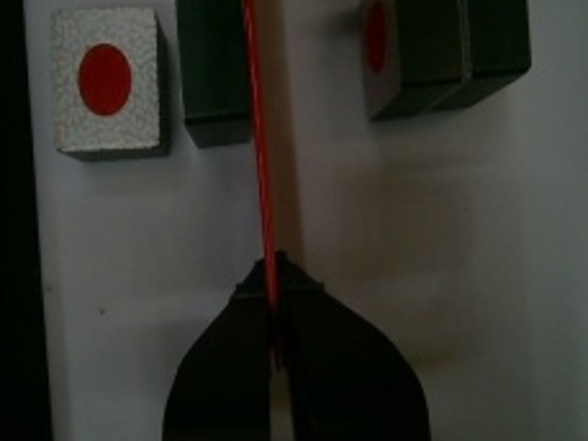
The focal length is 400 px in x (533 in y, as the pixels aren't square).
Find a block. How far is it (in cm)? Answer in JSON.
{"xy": [209, 6], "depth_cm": 11.2}
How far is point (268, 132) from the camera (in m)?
0.151
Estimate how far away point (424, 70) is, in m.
0.115
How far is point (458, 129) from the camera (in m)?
0.151
